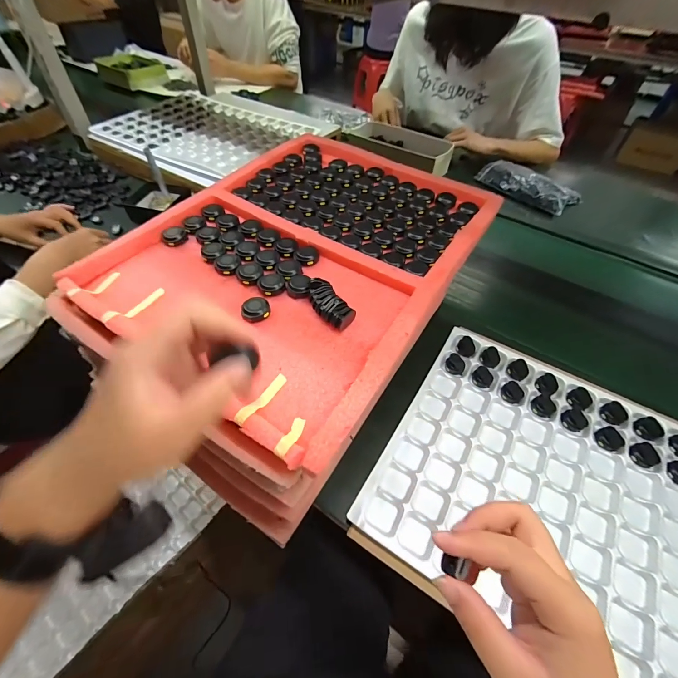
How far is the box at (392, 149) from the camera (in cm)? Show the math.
Edges: (346, 130), (449, 165)
Physical size: about 31.9 cm
Size in pixels = sqrt((449 - 346)^2 + (165 - 130)^2) = 109 px
Focal length: about 340 px
Depth = focal length * physical size / size in pixels = 340 * 31.9 / 109 = 99.5 cm
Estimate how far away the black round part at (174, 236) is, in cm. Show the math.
Edges: (161, 236), (188, 236)
Physical size: about 3.4 cm
Size in pixels = 188 - 161 = 27 px
Depth = focal length * physical size / size in pixels = 340 * 3.4 / 27 = 42.8 cm
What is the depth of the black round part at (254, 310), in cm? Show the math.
Edges: (240, 310), (270, 310)
Physical size: about 3.2 cm
Size in pixels = 270 - 240 = 30 px
Depth = focal length * physical size / size in pixels = 340 * 3.2 / 30 = 36.3 cm
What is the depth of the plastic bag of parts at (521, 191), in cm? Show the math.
Edges: (485, 165), (573, 205)
Physical size: about 27.0 cm
Size in pixels = sqrt((573 - 485)^2 + (205 - 165)^2) = 97 px
Depth = focal length * physical size / size in pixels = 340 * 27.0 / 97 = 94.6 cm
